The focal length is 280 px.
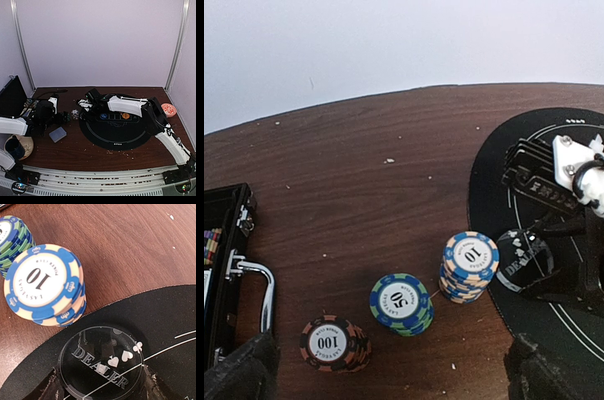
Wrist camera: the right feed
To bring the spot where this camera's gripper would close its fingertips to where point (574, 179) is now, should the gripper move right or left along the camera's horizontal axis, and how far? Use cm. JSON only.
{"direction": "right", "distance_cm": 9.1}

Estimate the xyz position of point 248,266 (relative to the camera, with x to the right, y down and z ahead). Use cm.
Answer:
(-14.1, 6.0, 22.4)

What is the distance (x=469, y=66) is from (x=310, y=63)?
0.272 metres

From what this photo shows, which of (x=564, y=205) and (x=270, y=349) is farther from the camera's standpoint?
(x=564, y=205)

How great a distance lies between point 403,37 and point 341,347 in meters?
0.428

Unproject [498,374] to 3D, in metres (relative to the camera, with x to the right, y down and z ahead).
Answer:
(0.075, 0.134, 0.181)

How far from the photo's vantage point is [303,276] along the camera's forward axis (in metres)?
0.242

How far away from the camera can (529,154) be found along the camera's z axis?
5.51 inches

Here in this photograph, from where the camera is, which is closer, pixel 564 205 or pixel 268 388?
pixel 268 388

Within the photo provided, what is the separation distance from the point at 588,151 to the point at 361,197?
0.224 metres

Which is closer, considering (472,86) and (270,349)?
(270,349)

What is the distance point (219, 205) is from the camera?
0.899 feet

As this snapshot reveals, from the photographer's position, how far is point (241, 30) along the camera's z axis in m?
0.325

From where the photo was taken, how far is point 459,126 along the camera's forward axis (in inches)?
15.07

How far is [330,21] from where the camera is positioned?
355 millimetres

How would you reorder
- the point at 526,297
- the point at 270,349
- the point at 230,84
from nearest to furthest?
the point at 270,349, the point at 526,297, the point at 230,84

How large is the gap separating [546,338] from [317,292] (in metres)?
0.202

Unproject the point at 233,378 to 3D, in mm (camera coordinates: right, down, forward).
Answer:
(-48, 51, 58)

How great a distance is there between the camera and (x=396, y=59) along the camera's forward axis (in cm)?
42.5

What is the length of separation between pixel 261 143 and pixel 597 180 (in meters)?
0.413

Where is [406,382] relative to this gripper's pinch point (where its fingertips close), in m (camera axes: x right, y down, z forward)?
(0.008, 0.081, 0.090)

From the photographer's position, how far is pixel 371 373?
0.609ft

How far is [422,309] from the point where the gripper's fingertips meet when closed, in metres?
0.090

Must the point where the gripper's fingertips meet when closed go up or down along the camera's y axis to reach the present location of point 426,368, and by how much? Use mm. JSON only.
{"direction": "down", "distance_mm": 72}

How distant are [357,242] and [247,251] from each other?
0.388ft

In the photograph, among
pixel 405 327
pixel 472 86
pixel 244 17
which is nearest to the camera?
pixel 405 327

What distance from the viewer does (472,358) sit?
0.191 meters
